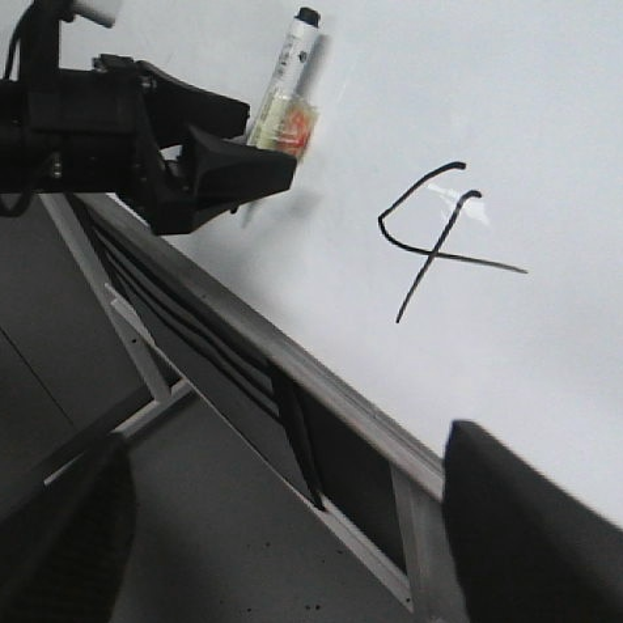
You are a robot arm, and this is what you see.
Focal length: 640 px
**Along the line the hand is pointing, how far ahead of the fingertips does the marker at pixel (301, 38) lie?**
About 29.9 cm

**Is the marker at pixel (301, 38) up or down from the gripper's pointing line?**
Up

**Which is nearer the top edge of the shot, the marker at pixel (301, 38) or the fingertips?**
The marker at pixel (301, 38)

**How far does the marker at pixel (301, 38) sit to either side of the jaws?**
1.1 cm right

